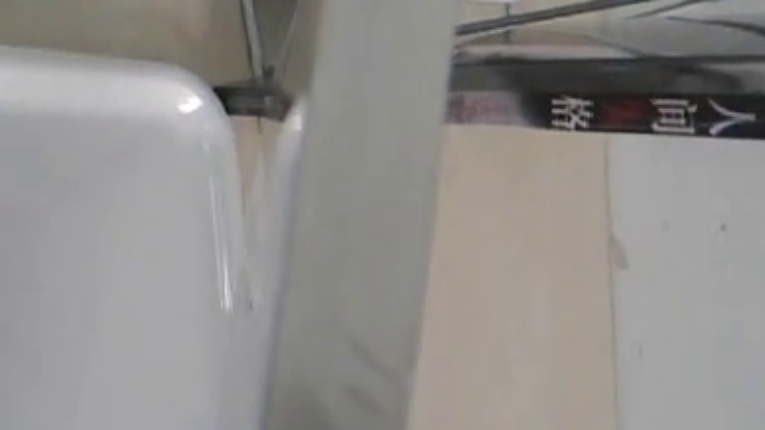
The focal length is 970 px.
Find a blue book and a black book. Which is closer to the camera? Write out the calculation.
Blue book: pixel (361, 214), depth ≈ 8.0 cm
Black book: pixel (657, 115), depth ≈ 25.2 cm
Compare the depths: 8.0 < 25.2
Closer to the camera: blue book
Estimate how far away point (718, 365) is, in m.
0.539
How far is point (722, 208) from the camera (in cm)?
53.7
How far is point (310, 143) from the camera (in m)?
0.081
